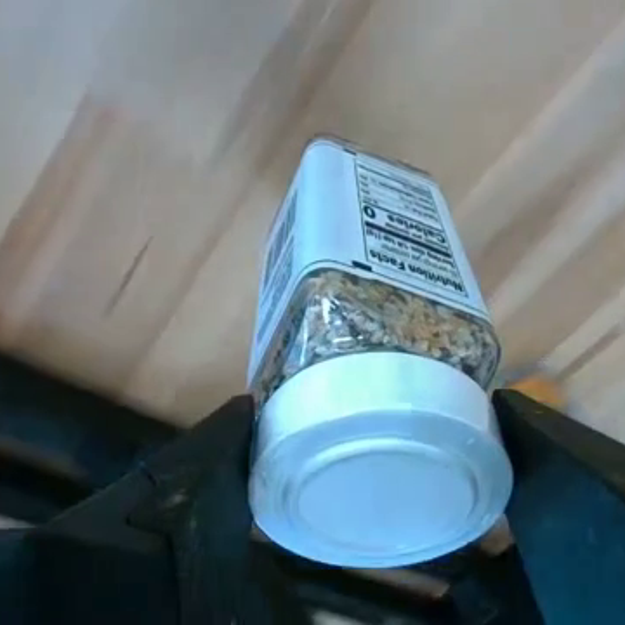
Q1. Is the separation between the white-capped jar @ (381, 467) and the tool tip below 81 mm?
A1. Yes

